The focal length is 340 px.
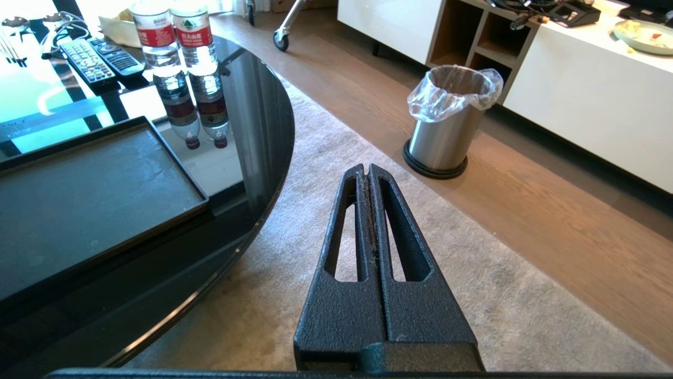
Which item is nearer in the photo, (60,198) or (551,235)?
(60,198)

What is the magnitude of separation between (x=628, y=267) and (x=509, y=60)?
0.76m

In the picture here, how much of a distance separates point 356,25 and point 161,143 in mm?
1506

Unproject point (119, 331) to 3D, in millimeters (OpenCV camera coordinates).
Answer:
(-201, 125, 321)

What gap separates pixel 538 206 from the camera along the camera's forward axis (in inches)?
44.14

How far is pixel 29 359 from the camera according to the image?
297mm

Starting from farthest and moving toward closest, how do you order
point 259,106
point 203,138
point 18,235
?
1. point 259,106
2. point 203,138
3. point 18,235

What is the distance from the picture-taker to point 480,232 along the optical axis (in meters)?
1.03

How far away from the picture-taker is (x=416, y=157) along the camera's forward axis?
1.20m

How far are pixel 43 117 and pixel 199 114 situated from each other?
0.807ft

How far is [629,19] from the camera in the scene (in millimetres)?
1131

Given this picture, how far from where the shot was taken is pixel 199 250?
39.5 centimetres

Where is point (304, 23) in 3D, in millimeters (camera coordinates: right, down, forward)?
(-184, -1007, 2000)

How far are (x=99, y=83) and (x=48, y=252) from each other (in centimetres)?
40.4

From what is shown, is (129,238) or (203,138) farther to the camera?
(203,138)

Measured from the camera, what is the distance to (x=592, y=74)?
3.393 feet

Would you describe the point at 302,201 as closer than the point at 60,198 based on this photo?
No

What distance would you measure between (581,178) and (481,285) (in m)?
0.65

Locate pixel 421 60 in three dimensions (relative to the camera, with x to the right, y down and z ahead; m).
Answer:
(0.378, -0.603, 1.523)

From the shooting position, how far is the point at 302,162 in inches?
46.73

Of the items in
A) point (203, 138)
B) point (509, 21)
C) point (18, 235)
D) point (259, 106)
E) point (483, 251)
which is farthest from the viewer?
point (509, 21)

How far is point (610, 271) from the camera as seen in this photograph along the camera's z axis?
0.97 m

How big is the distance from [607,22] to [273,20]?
1606 millimetres
